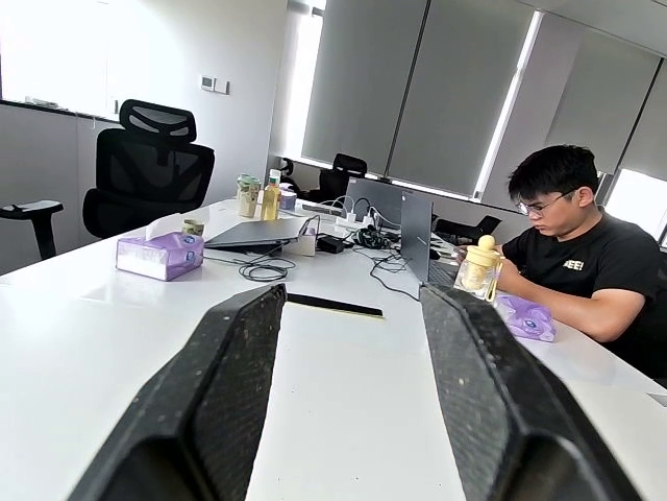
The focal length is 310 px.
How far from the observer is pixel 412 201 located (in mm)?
965

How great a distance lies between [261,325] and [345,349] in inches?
16.31

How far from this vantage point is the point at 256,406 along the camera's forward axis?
7.7 cm

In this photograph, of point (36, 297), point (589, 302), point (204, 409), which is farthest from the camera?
point (589, 302)

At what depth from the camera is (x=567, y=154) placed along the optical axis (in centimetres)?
89.5

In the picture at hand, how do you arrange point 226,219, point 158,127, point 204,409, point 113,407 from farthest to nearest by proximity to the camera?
point 158,127 > point 226,219 > point 113,407 > point 204,409

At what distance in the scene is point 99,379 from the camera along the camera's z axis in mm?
324

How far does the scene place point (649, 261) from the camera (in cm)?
81.3

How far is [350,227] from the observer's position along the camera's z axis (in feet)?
4.32

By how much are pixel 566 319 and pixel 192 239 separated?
2.996 feet

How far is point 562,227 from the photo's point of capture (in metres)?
0.94

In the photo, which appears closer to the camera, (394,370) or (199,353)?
(199,353)

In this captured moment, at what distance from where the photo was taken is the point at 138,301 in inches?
18.92

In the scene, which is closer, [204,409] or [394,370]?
[204,409]

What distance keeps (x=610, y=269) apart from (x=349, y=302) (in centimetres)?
73.0

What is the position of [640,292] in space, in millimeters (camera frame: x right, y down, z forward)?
(733, 52, 782)

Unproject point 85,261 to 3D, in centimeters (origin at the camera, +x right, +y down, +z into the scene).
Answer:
(-45.8, -1.8, 56.1)

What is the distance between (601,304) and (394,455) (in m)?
0.77

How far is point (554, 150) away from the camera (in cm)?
91.6

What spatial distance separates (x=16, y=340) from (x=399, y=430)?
43.4cm

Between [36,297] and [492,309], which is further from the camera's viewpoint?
[36,297]

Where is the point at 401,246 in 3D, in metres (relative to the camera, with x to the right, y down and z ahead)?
(0.194, -0.084, 1.077)

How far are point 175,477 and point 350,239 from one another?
1121mm
